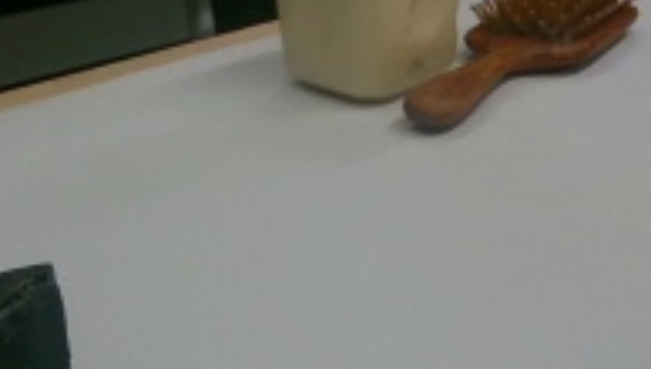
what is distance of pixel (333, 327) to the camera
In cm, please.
Maybe 23.5 centimetres.

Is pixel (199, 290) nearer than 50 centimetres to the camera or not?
Yep.

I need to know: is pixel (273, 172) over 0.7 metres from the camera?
Nope.

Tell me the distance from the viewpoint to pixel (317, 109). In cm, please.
Its depth is about 41.1 centimetres.

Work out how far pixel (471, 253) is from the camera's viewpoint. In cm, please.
Approximately 26.9 centimetres.

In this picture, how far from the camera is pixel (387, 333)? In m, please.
Its depth is about 0.229 metres.

